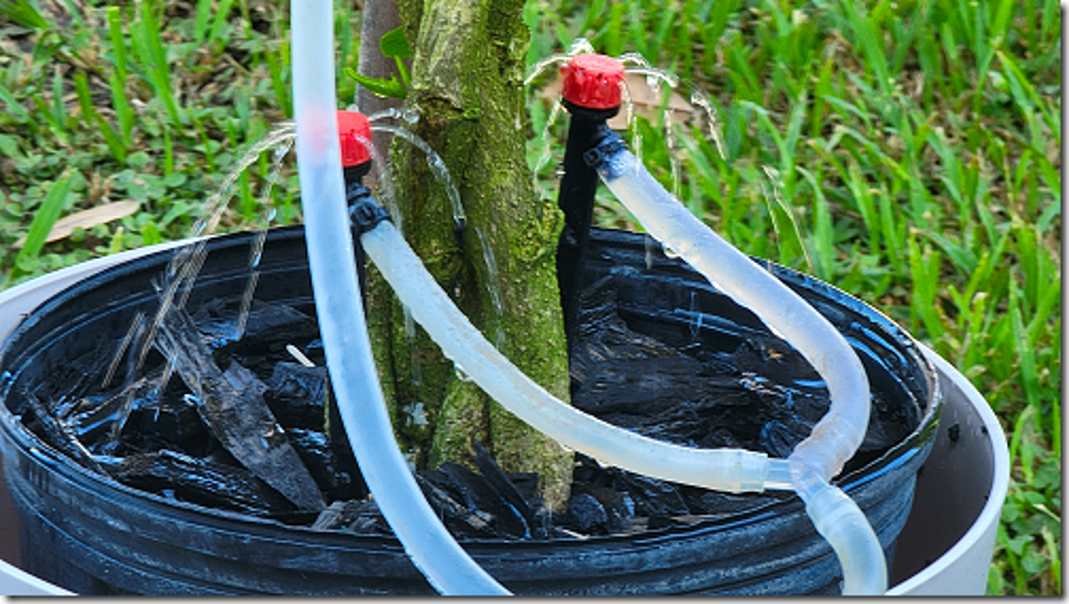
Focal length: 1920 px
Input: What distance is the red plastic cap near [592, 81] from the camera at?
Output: 445mm.
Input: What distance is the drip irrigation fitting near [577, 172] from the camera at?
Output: 464mm.
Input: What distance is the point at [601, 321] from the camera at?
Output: 528mm.
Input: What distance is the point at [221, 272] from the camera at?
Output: 517mm.
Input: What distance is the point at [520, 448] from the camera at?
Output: 460mm.
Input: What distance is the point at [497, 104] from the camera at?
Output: 449mm.
